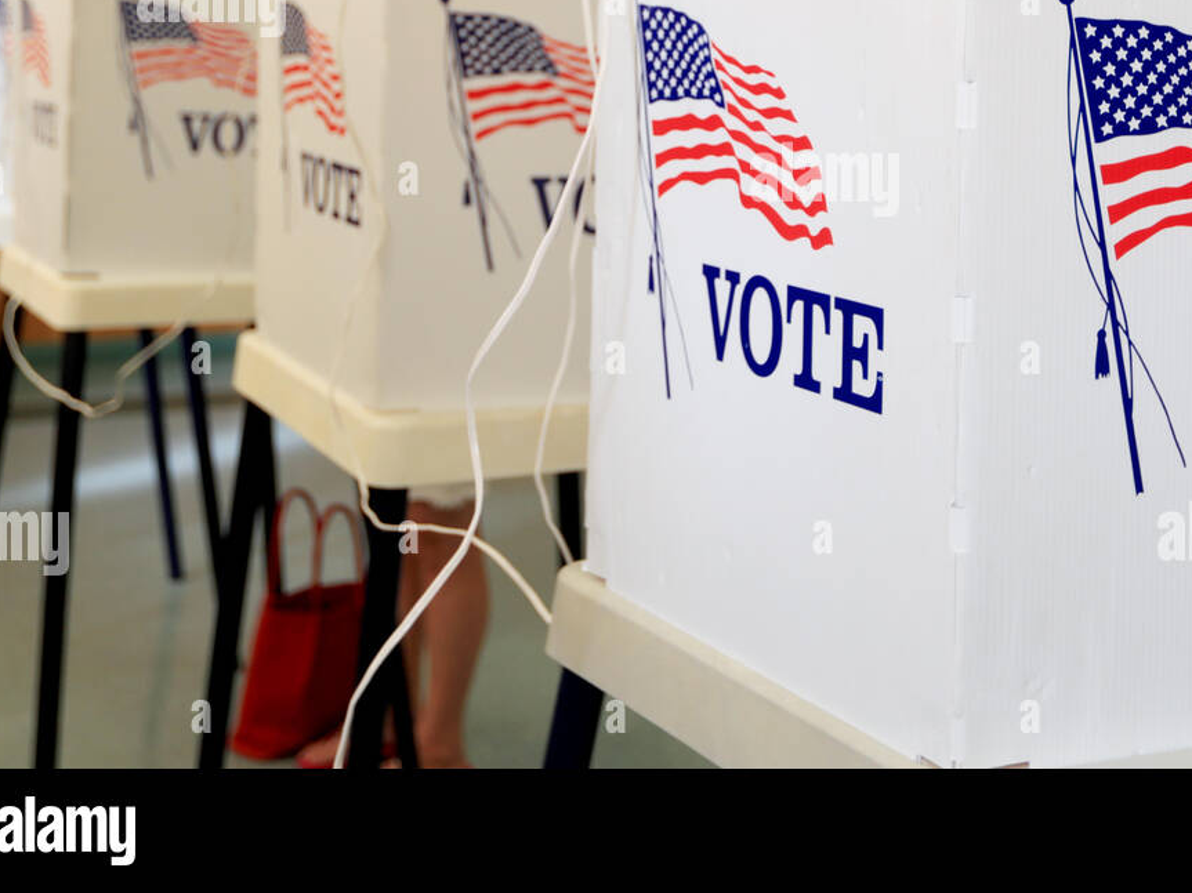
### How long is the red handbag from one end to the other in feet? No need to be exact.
1 foot

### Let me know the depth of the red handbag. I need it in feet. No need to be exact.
12 feet

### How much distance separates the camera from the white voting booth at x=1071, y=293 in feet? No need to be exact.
5 feet

